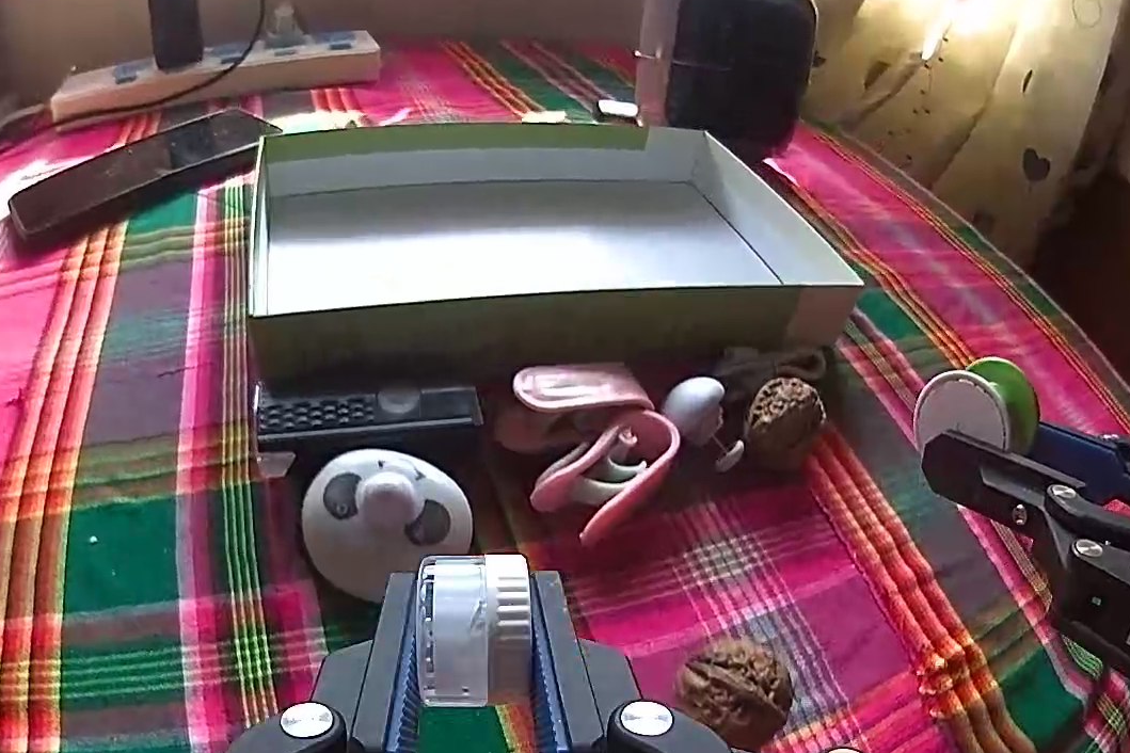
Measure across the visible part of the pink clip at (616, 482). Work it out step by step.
Actual size ~ 2.5 cm
Endpoints: (584, 443), (638, 509)
Size in the image = sqrt((638 - 584)**2 + (509 - 443)**2) = 85 px
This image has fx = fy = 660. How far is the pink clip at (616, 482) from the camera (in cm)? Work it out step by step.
Distance = focal length * actual size / size in the image = 660 * 2.5 / 85 = 19.4 cm
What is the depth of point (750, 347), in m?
0.231
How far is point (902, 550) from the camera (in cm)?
19.0
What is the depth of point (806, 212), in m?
0.358
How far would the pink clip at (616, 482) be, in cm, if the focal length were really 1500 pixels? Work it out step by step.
Distance = focal length * actual size / size in the image = 1500 * 2.5 / 85 = 44.1 cm
